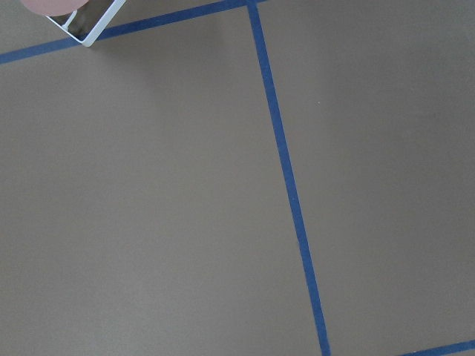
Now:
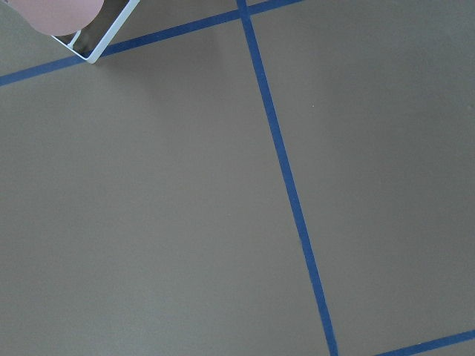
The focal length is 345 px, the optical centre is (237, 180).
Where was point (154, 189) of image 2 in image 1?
[149, 182]
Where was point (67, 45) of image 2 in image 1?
[61, 26]
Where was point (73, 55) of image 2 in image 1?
[68, 37]
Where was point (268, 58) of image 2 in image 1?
[273, 50]
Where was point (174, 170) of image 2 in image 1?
[170, 163]
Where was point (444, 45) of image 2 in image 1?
[459, 44]
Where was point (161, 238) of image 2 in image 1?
[154, 233]
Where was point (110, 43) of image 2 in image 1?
[108, 26]
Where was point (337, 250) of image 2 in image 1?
[335, 253]
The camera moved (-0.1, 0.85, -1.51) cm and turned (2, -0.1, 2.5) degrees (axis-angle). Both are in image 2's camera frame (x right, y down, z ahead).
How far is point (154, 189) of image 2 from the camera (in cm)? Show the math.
Match in image 1: (149, 182)
Lens distortion: small
Corrected for the turn = (149, 182) rotated by (-2, 0.1, -2.5) degrees = (150, 198)
Parallax in y = 198 - 189 = 9 px, too small to triangulate
Depth by eye ≈ 37.3 cm
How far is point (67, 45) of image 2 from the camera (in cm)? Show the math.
Match in image 1: (61, 26)
Lens distortion: small
Corrected for the turn = (61, 26) rotated by (-2, 0.1, -2.5) degrees = (58, 48)
Parallax in x = 58 - 67 = -9 px, too small to triangulate
Depth by eye ≈ 35.7 cm
